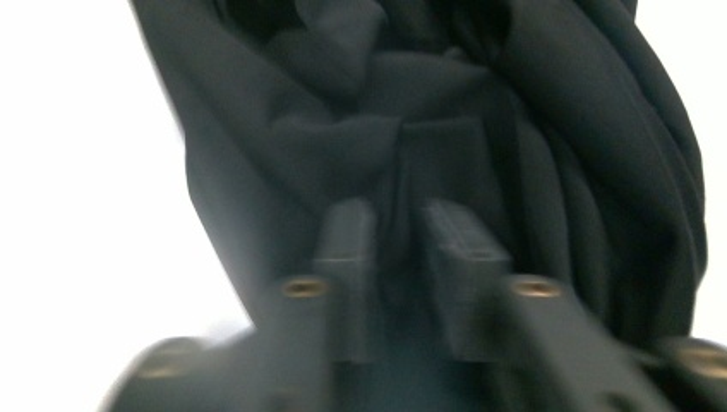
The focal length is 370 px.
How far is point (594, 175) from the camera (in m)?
0.136
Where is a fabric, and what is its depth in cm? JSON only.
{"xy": [491, 105], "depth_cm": 14.8}
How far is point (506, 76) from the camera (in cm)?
14.9
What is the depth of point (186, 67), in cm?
14.4
